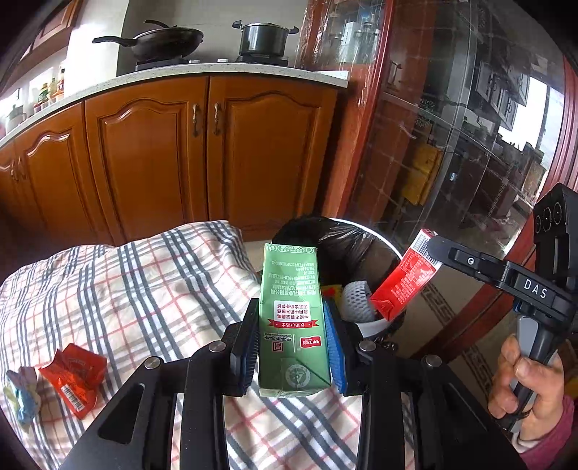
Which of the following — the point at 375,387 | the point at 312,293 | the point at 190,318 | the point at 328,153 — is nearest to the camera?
the point at 375,387

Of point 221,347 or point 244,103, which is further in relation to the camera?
point 244,103

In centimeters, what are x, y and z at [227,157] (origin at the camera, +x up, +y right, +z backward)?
(31.5, -22.5, -72.6)

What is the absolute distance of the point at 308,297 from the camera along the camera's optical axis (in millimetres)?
117

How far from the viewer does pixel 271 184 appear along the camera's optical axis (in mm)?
853

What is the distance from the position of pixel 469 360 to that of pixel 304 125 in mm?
1105

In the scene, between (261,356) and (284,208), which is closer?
(261,356)

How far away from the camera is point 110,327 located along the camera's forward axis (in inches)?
7.49

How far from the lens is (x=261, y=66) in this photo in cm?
53.4

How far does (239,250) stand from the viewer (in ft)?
1.12

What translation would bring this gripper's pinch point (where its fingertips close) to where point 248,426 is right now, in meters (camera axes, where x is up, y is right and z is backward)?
(-0.124, -0.038, -0.021)

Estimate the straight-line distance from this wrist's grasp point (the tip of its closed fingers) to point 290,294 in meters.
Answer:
0.02

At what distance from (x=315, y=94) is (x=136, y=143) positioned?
2.113 ft

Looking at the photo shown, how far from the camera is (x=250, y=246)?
3.377 feet

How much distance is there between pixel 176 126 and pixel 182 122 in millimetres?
24

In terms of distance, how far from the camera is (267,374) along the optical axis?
0.09 m

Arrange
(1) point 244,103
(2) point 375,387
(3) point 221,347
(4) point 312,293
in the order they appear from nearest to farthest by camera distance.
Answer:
(2) point 375,387 < (3) point 221,347 < (4) point 312,293 < (1) point 244,103

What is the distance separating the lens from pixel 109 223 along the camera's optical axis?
714mm

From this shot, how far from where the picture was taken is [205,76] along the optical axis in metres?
0.52

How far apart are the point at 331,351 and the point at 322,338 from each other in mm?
11

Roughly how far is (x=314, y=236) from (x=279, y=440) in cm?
29.9

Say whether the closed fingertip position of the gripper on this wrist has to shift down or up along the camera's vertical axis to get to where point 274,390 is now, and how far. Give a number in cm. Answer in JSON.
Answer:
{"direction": "down", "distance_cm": 2.7}

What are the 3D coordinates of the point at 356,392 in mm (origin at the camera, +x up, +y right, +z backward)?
(-49, 22, -63)

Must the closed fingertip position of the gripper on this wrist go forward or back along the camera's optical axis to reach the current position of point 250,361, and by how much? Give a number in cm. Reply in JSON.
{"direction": "back", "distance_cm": 5.2}

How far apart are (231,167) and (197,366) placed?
2.596 ft

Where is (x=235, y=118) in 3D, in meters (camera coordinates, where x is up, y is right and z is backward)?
(0.425, -0.183, -0.644)

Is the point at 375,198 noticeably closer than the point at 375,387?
No
